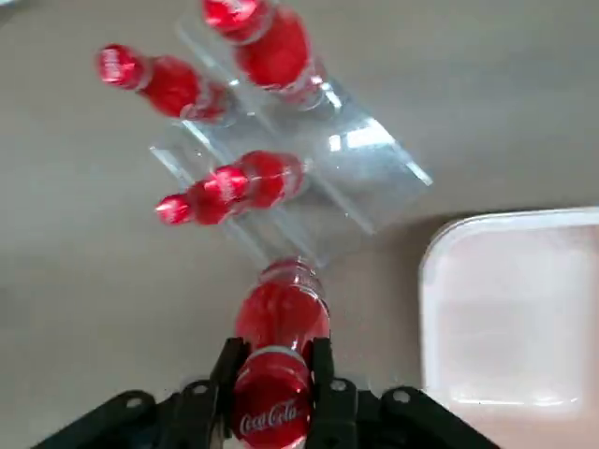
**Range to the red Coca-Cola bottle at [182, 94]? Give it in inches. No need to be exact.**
approximately 12 inches

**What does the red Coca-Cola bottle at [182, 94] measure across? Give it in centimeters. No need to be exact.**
approximately 4 centimeters

